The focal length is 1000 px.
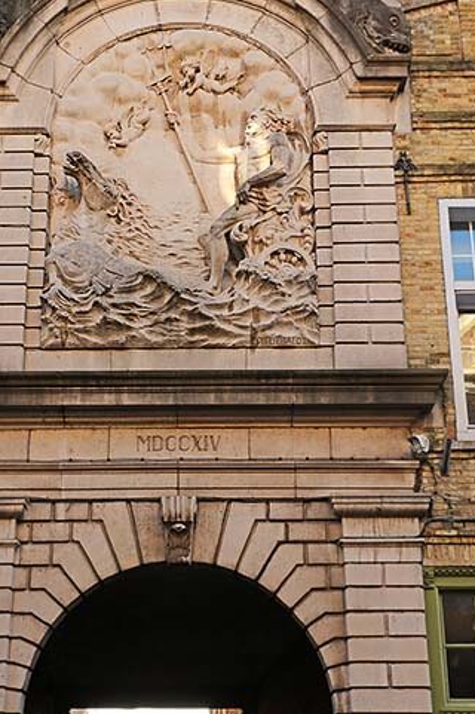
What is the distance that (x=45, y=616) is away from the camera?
9.57 meters

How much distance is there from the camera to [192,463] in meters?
10.1

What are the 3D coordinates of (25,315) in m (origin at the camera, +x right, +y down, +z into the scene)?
(-2.29, -0.45, 10.74)

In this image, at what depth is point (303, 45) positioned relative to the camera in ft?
39.7

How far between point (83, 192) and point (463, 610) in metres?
6.16

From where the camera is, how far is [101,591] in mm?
11128

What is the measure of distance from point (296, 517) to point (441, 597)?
1.65 m

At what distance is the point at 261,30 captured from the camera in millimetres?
12199

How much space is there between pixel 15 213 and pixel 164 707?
12.1 m

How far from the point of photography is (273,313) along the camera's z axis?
10.8m

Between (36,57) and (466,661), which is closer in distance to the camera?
(466,661)

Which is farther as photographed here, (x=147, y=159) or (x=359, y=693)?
(x=147, y=159)

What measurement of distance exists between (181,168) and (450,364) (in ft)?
12.4

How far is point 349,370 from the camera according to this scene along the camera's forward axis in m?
10.1

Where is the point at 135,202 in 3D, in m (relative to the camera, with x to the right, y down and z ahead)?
(-1.16, -1.75, 11.39)

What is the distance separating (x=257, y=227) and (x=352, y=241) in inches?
41.9

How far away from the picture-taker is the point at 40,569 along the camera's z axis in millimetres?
9732

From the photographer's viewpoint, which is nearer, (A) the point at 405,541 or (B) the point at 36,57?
(A) the point at 405,541

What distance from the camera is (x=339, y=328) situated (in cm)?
1069

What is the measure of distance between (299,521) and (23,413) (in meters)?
3.02

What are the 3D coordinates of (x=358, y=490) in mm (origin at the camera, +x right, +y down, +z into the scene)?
(1213, 1345, 10002)
